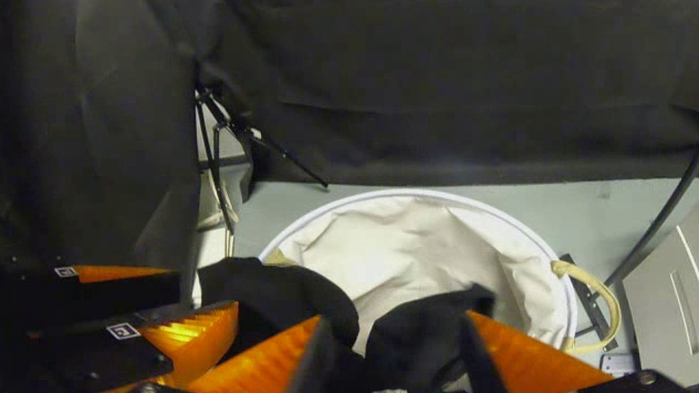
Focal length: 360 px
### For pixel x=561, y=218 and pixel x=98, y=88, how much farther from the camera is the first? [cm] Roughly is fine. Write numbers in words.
seventeen centimetres

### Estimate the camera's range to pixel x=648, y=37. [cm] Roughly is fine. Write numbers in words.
fifty-six centimetres

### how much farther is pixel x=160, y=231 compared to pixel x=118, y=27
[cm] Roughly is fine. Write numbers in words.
thirty-five centimetres

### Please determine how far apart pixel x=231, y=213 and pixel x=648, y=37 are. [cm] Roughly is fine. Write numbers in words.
one hundred forty-one centimetres

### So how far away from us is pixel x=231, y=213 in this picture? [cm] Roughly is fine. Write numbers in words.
one hundred eighteen centimetres

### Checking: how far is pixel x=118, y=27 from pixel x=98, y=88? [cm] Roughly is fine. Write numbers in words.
twenty-three centimetres

